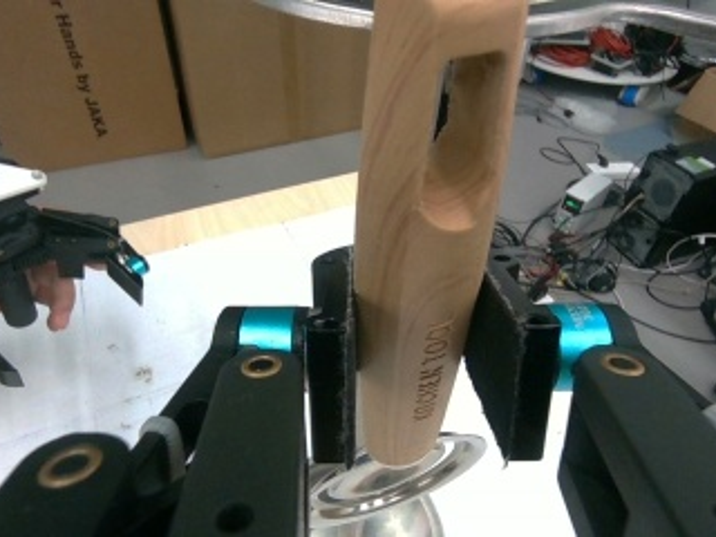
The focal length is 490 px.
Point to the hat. not found
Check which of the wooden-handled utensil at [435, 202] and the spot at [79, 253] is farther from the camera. the spot at [79, 253]
